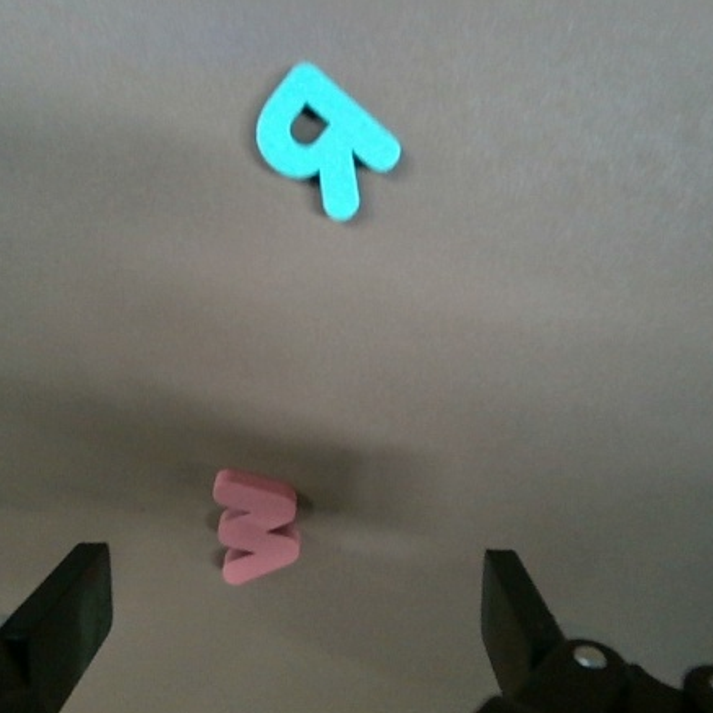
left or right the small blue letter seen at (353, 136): Right.
